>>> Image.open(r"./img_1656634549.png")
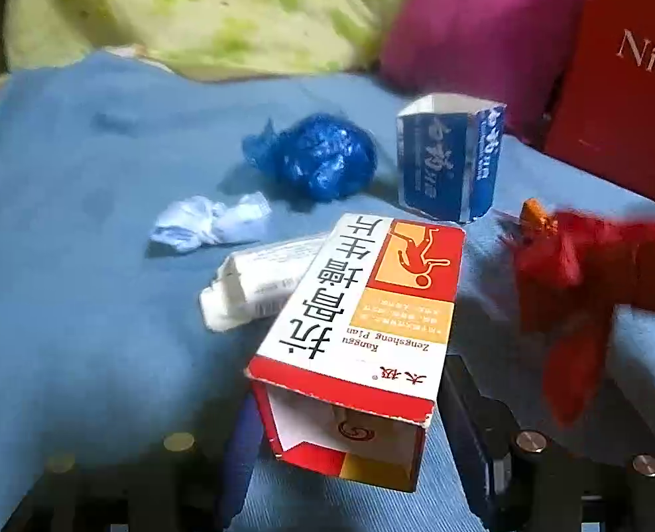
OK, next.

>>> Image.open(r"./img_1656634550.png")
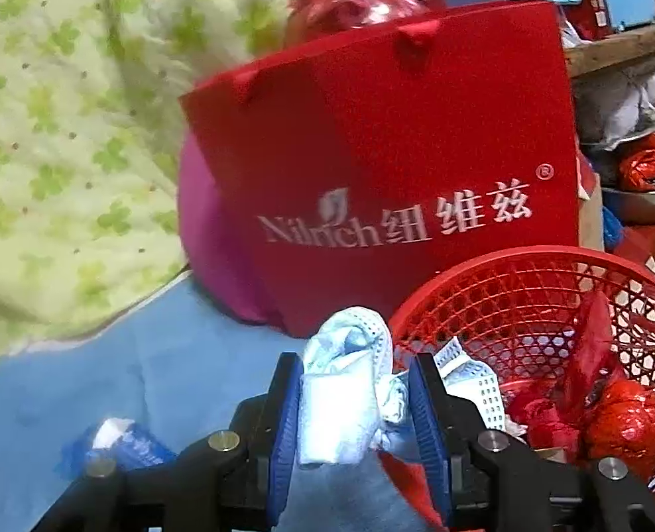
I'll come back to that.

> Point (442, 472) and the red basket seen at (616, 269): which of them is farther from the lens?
red basket seen at (616, 269)
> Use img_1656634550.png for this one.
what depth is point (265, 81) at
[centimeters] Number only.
27.1
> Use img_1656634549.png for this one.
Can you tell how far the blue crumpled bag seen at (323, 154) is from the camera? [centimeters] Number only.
28.0
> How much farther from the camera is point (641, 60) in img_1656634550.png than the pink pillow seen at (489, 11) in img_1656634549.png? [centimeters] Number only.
32.5
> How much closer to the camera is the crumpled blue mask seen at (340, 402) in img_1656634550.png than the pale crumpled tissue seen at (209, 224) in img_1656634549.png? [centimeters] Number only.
15.8
